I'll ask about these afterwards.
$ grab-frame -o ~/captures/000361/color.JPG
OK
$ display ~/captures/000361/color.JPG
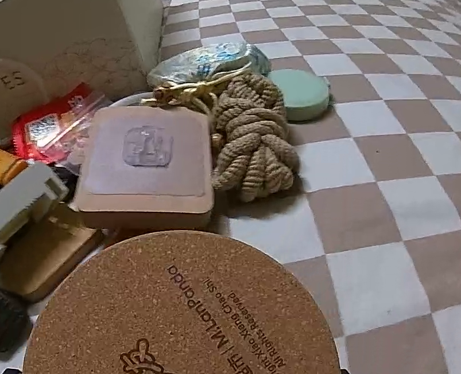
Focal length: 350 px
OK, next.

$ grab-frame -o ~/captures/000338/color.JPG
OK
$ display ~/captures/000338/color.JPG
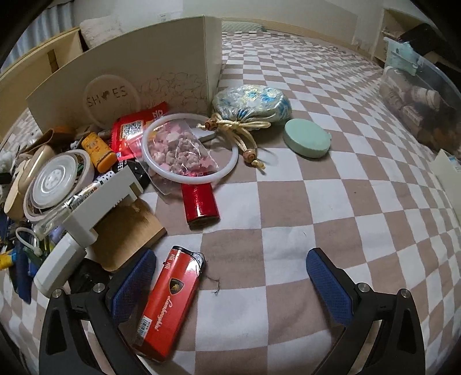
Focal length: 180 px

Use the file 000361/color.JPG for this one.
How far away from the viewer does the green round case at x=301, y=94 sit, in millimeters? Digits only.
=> 223
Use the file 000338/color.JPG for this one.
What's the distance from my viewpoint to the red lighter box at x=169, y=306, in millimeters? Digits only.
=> 78
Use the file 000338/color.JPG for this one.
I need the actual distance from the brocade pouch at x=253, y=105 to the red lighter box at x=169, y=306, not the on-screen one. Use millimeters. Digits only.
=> 175
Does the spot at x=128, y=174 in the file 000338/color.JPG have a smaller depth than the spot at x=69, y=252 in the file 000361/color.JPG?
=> yes
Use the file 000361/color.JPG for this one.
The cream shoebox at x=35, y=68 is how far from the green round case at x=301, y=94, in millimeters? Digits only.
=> 188
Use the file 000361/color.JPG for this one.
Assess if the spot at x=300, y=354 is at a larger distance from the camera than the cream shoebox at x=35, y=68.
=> no
